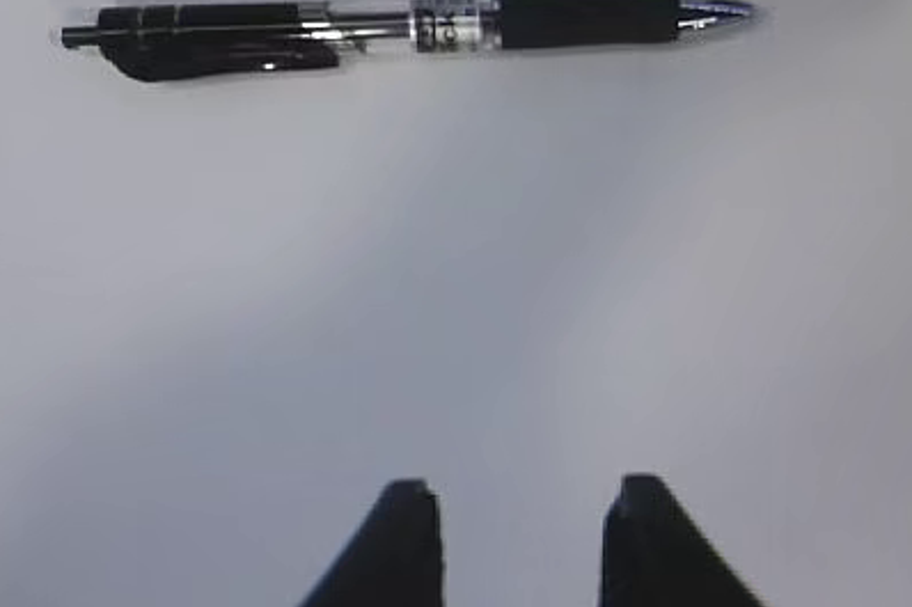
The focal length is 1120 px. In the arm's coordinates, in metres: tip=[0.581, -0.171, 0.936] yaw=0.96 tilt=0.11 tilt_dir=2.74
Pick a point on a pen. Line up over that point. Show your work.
Pen: pixel (152, 42)
Spot straight below the gripper: (518, 192)
Error right in the picture ≈ -0.077 m
Error up in the picture ≈ 0.034 m
Picture right, in the arm's axes = (cos(yaw), sin(yaw)) = (cos(0.96), sin(0.96)) = (0.574, 0.819)
Picture up, in the arm's axes = (-sin(yaw), cos(yaw)) = (-0.819, 0.574)
Move = error right · picture right + error up · picture up = -0.077 · (0.574, 0.819) + 0.034 · (-0.819, 0.574) = (-0.072, -0.044) m
New position = tip + move = (0.581, -0.171) + (-0.072, -0.044) = (0.509, -0.215) m
Length of the move = √((-0.072)² + (-0.044)²) = 0.084 m
Lined up already (within 0.02 m)? 0.084 ≥ 0.02, so no
